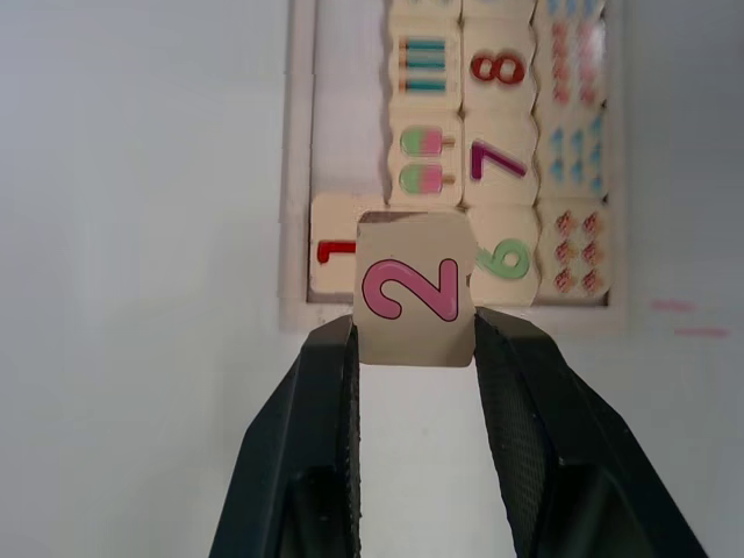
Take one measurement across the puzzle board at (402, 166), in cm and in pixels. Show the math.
Physical span ≈ 13.0 cm
Opposite edges: (284, 166), (623, 166)
Span in pixels = 623 - 284 = 339 px
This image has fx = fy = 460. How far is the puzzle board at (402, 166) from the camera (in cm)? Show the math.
Depth = focal length * physical span / span in pixels = 460 * 13.0 / 339 = 17.6 cm
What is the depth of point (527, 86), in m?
0.17
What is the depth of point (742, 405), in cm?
17.6
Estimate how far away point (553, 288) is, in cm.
16.9
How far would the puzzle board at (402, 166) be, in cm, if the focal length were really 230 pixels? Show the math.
Depth = focal length * physical span / span in pixels = 230 * 13.0 / 339 = 8.8 cm
